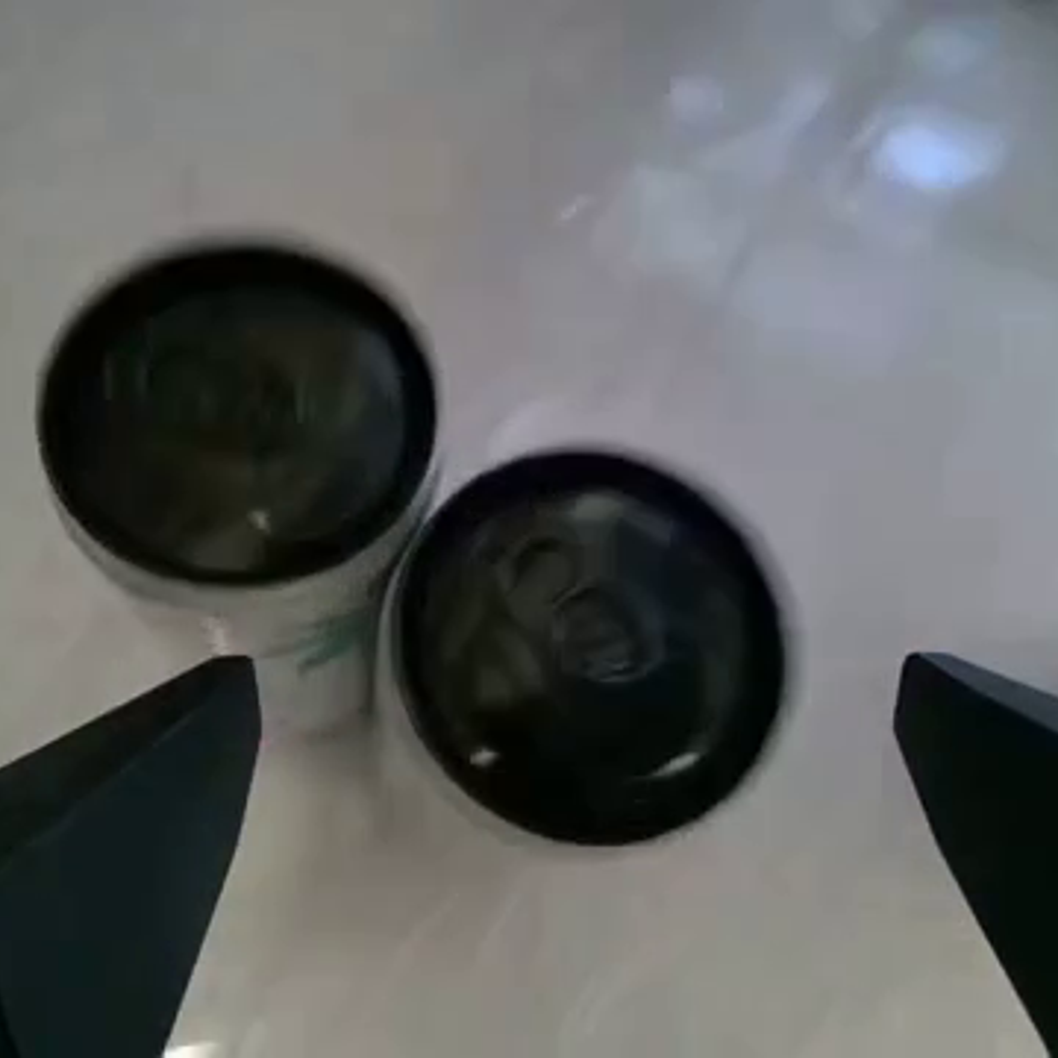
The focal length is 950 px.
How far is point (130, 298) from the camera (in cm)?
13.5
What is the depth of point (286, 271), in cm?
13.9
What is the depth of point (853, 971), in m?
0.266
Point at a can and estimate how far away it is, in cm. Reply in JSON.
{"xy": [236, 386], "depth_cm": 13.2}
